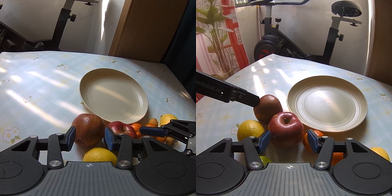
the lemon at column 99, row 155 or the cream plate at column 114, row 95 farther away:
the cream plate
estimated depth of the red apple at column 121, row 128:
20.7 centimetres
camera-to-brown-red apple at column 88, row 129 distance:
18.4 centimetres
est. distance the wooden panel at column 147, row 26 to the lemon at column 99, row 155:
53.4 centimetres
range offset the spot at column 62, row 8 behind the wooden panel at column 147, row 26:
9.8 centimetres
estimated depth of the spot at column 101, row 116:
27.0 centimetres
